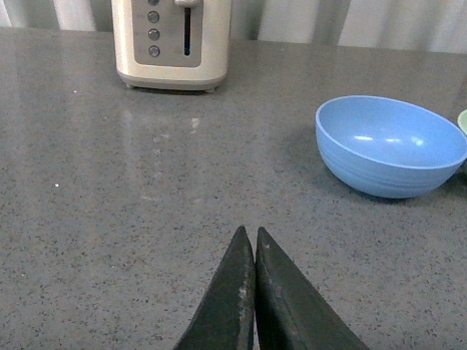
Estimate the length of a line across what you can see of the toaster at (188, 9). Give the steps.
Real size ≈ 14.2 cm
Edge pixels: (113, 6), (230, 11)
Apparent size = sqrt((230 - 113)^2 + (11 - 6)^2) = 117 px
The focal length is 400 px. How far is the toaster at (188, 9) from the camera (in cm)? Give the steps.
Depth = focal length * real size / apparent size = 400 * 14.2 / 117 = 48.5 cm
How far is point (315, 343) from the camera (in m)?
0.063
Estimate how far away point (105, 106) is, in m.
0.504
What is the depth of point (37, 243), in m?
0.303
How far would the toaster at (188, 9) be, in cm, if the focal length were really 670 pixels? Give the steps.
Depth = focal length * real size / apparent size = 670 * 14.2 / 117 = 81.3 cm
